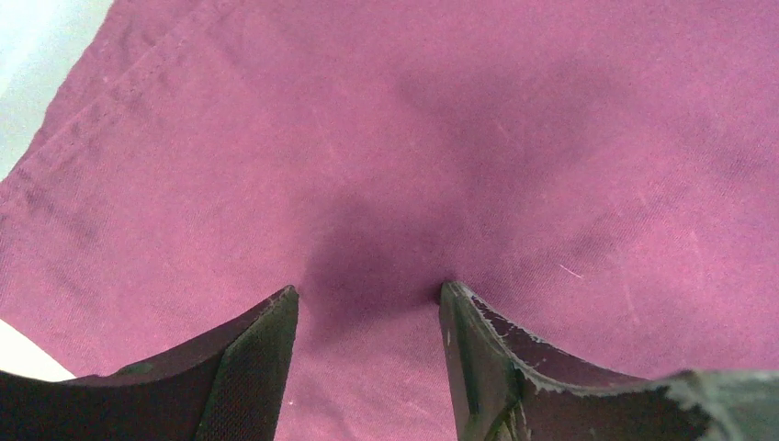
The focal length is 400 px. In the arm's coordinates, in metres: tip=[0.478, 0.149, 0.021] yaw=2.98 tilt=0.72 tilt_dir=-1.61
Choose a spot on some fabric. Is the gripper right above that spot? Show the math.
Fabric: pixel (361, 151)
Spot straight below the gripper: (377, 283)
Gap right in the picture: about -0.006 m
Gap up in the picture: about 0.052 m
Picture right, in the arm's axes = (cos(yaw), sin(yaw)) = (cos(2.98), sin(2.98)) = (-0.987, 0.161)
Picture up, in the arm's axes = (-sin(yaw), cos(yaw)) = (-0.161, -0.987)
Move = gap right * picture right + gap up * picture up = -0.006 * (-0.987, 0.161) + 0.052 * (-0.161, -0.987) = (-0.002, -0.052) m
Goal = tip + move = (0.478, 0.149) + (-0.002, -0.052) = (0.476, 0.097) m
Distance to move = sqrt((-0.002)^2 + (-0.052)^2) = 0.052 m
Lined up (within 0.02 m)? 0.052 >= 0.02, so no
